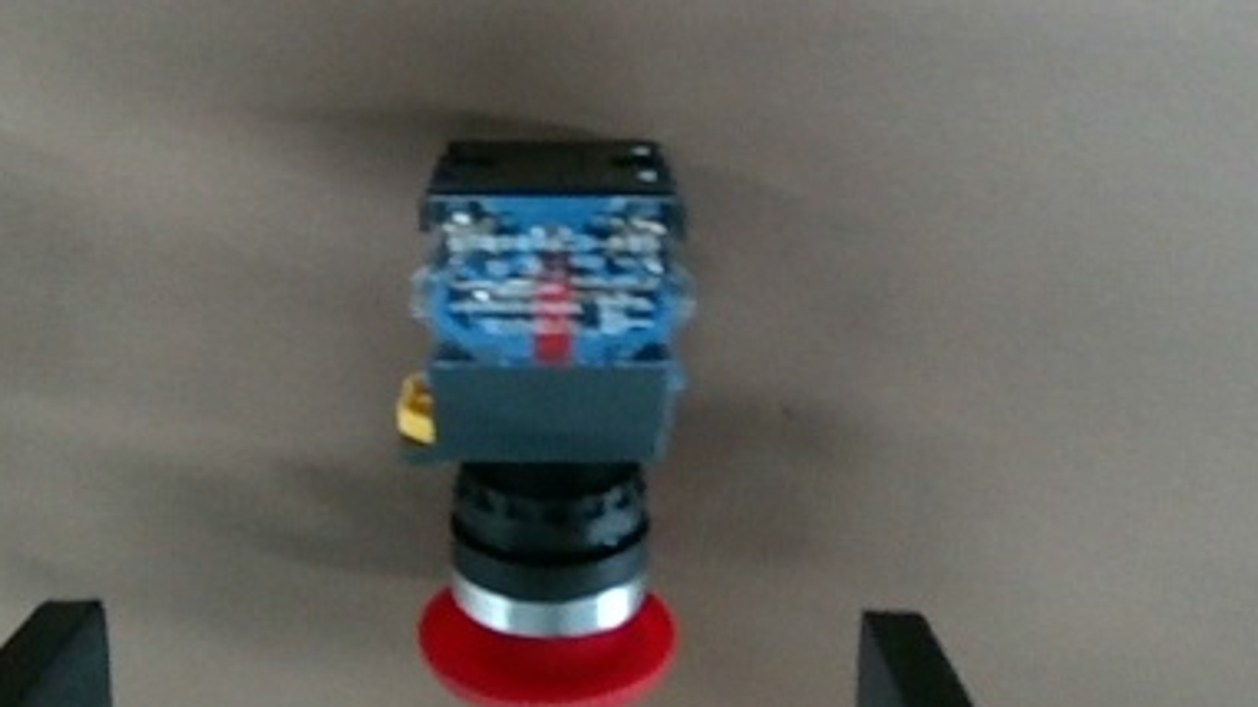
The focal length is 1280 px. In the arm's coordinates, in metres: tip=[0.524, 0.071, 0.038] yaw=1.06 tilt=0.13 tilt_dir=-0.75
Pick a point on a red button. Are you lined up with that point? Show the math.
Red button: pixel (543, 652)
Where the gripper would land: (503, 580)
Gap right in the image ≈ 0.004 m
Gap up in the image ≈ -0.014 m
Image right, in the arm's axes = (cos(yaw), sin(yaw)) = (cos(1.06), sin(1.06)) = (0.489, 0.872)
Image up, in the arm's axes = (-sin(yaw), cos(yaw)) = (-0.872, 0.489)
Move = gap right · image right + gap up · image up = 0.004 · (0.489, 0.872) + (-0.014) · (-0.872, 0.489) = (0.014, -0.003) m
Goal = tip + move = (0.524, 0.071) + (0.014, -0.003) = (0.538, 0.068) m
Length of the move = √(0.014² + (-0.003)²) = 0.014 m
Lined up (within 0.02 m)? 0.014 < 0.02, so yes
